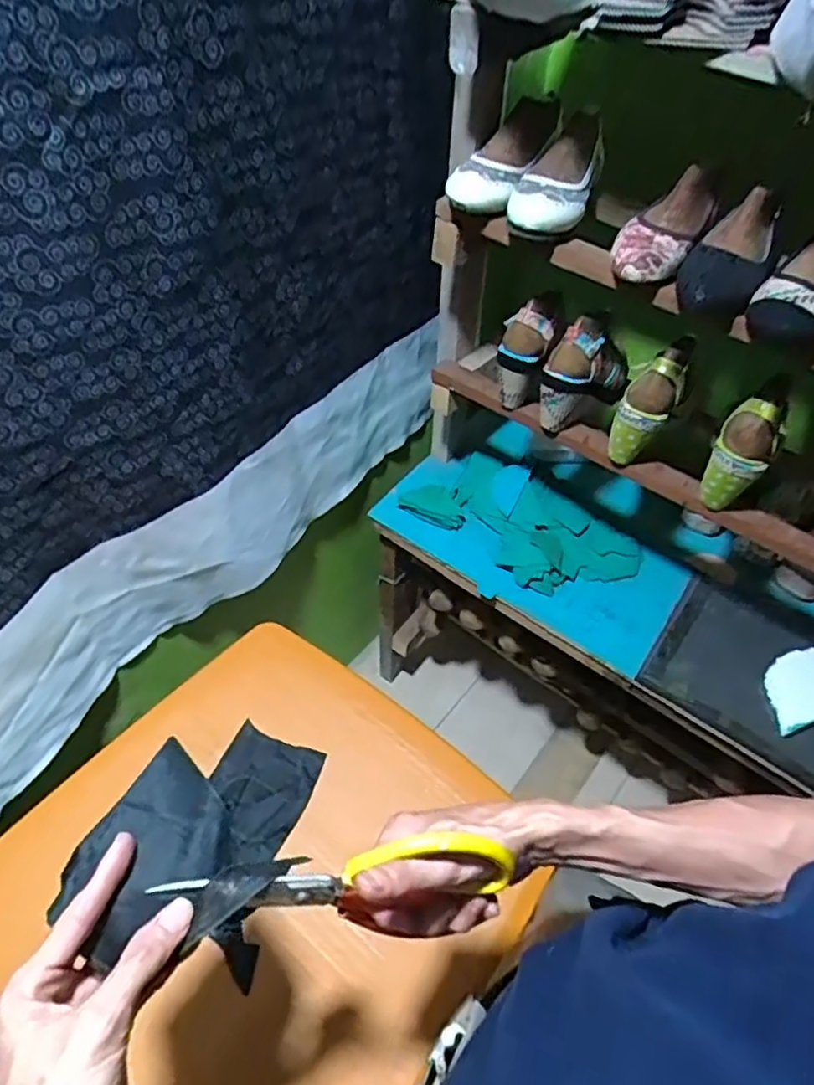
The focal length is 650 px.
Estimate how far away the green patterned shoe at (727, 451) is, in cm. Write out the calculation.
Edge pixels: (768, 400), (712, 511)
True size parallel to the image plane ≈ 15.3 cm
Size in the image = √((768 − 712)² + (511 − 400)²) = 124 px
Depth = focal length × true size / size in the image = 650 × 15.3 / 124 = 80.2 cm
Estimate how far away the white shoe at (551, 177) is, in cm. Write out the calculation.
Edge pixels: (600, 120), (511, 228)
True size parallel to the image plane ≈ 16.5 cm
Size in the image = √((600 − 511)² + (228 − 120)²) = 140 px
Depth = focal length × true size / size in the image = 650 × 16.5 / 140 = 76.6 cm
